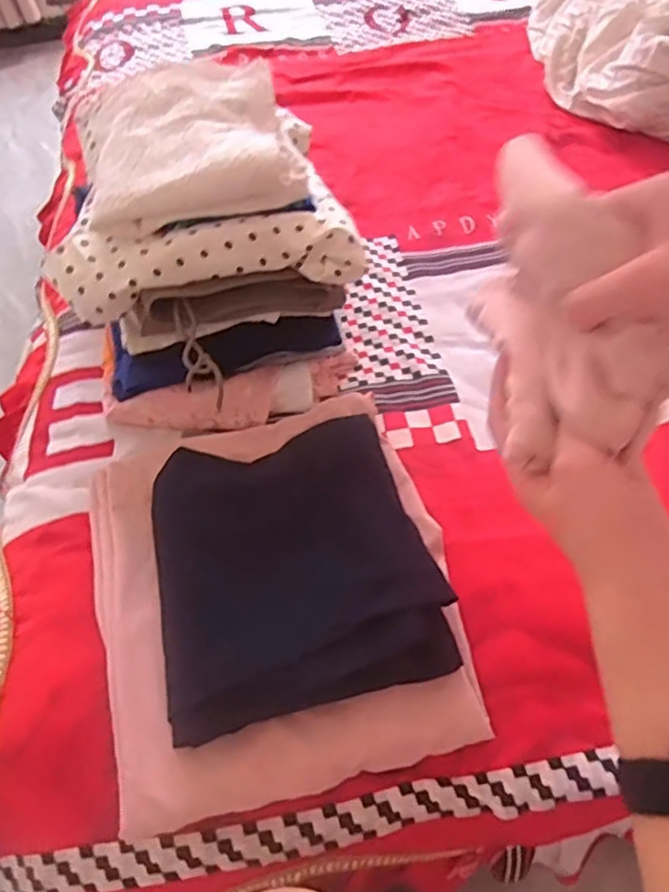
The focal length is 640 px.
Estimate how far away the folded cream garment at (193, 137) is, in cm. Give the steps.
Opposite edges: (81, 145), (307, 145)
Real size: about 23.7 cm
Apparent size = 307 - 81 = 226 px
Depth = focal length * real size / apparent size = 640 * 23.7 / 226 = 67.1 cm
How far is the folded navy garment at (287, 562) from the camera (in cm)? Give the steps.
Opposite edges: (162, 651), (456, 596)
Real size: about 25.7 cm
Apparent size = sqrt((456 - 162)^2 + (651 - 596)^2) = 299 px
Depth = focal length * real size / apparent size = 640 * 25.7 / 299 = 55.0 cm
